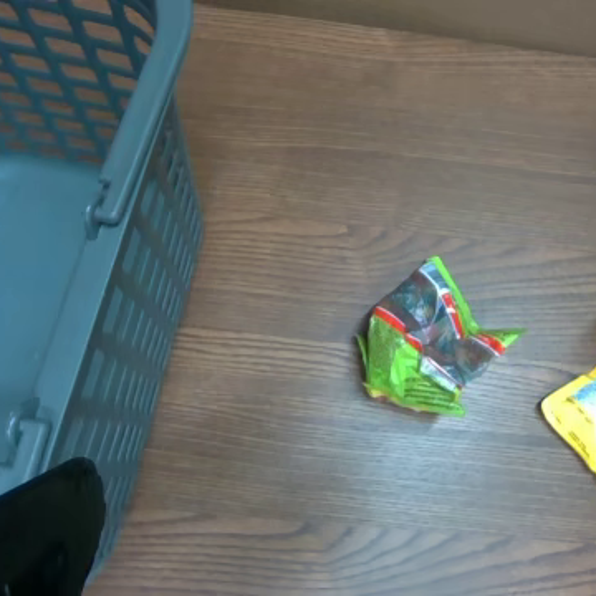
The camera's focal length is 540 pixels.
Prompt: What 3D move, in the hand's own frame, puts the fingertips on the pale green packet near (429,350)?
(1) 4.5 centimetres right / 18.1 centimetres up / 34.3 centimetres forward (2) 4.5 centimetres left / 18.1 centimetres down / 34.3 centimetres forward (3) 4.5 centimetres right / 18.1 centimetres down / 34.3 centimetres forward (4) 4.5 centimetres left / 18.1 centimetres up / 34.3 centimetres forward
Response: (3) 4.5 centimetres right / 18.1 centimetres down / 34.3 centimetres forward

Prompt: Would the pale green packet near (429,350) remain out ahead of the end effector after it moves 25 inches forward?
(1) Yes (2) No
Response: (2) No

